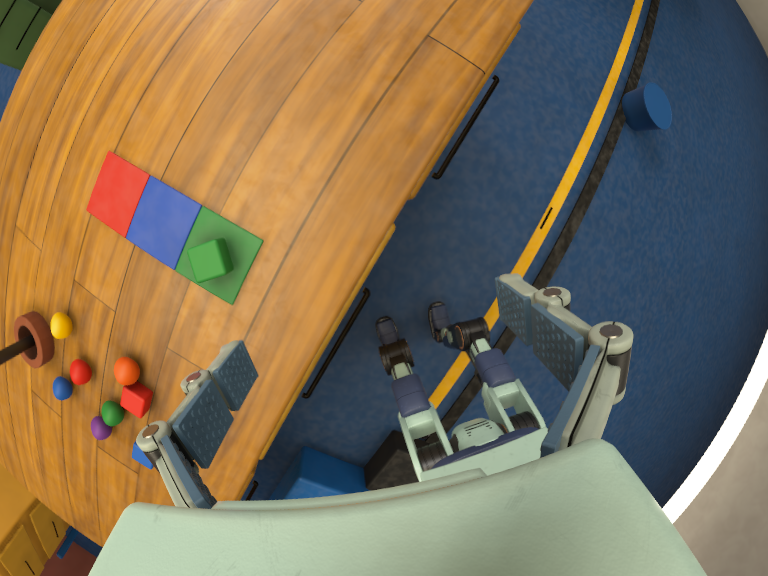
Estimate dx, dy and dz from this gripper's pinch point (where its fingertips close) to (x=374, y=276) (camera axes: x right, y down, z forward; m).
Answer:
(-0.034, -0.073, 1.264)

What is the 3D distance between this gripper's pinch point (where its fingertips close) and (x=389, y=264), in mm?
1267

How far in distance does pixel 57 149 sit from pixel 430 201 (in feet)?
4.400

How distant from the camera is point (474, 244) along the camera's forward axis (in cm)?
145.4

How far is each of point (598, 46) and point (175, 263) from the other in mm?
2301

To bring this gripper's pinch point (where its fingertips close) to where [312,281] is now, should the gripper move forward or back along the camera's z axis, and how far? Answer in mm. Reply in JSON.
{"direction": "forward", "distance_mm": 376}

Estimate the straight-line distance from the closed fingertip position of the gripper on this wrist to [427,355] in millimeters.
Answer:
1429

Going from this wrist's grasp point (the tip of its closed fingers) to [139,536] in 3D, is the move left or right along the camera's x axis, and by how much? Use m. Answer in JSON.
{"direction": "left", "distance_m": 0.036}

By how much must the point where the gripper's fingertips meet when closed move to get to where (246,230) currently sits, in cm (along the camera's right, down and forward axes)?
(-22.2, -11.8, 33.9)

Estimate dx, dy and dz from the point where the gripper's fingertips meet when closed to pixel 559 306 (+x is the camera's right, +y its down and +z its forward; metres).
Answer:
(0.078, -0.015, -0.051)

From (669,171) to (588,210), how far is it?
2.929 feet

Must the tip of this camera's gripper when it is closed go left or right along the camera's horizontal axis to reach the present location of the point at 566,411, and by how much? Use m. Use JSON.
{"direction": "right", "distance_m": 0.052}

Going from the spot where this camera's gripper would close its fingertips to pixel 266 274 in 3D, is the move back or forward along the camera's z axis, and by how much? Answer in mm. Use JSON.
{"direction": "forward", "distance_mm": 363}

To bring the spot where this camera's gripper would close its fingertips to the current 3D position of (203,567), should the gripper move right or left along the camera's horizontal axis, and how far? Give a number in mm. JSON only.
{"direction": "left", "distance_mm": 19}

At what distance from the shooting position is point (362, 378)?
1.536 meters

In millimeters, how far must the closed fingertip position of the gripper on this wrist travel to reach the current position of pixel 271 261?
409

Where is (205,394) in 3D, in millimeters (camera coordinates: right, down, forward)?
(-77, 46, 121)

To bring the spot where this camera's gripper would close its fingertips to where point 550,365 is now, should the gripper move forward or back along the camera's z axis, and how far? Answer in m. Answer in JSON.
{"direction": "back", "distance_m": 0.055}

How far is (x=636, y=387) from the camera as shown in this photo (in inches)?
72.44

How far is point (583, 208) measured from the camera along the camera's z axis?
1.461 m
